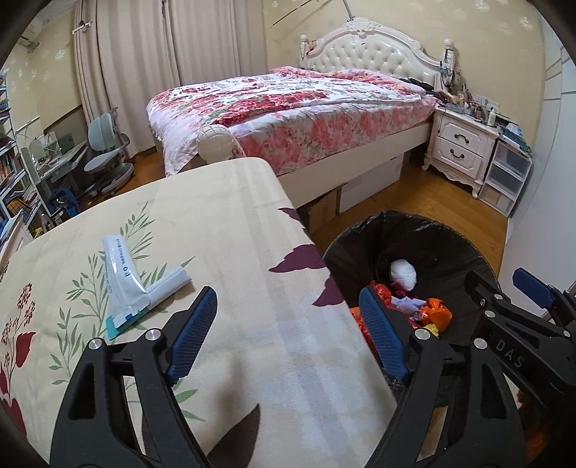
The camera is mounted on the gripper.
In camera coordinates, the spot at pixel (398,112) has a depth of 938 mm.
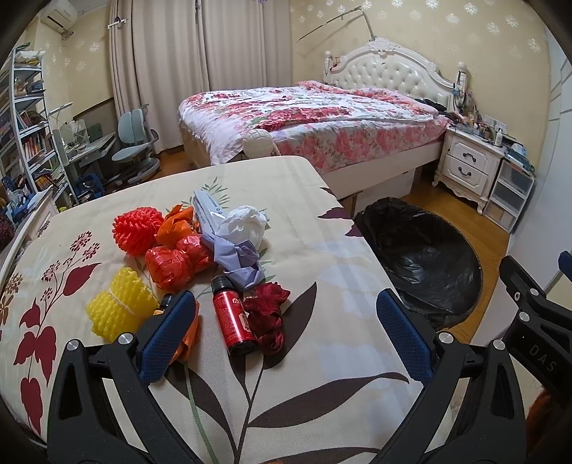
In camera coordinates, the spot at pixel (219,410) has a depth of 112 mm.
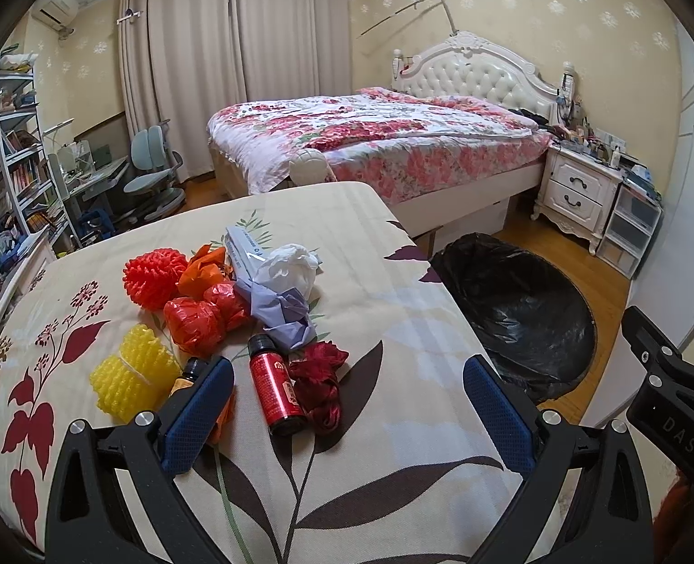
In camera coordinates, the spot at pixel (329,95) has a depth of 2708 mm.
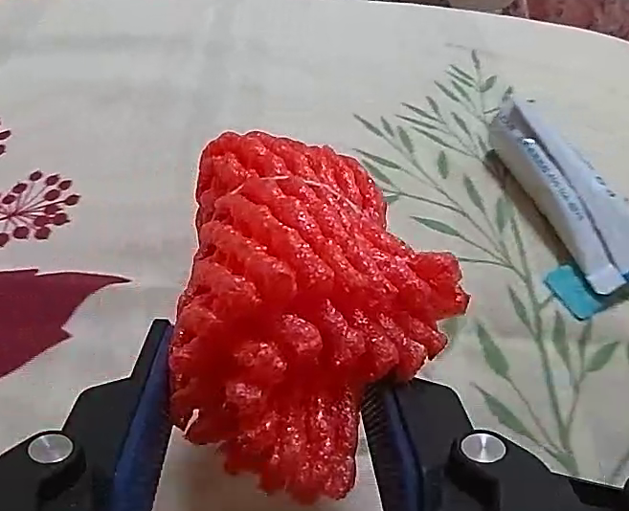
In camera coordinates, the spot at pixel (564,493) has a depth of 73 mm.
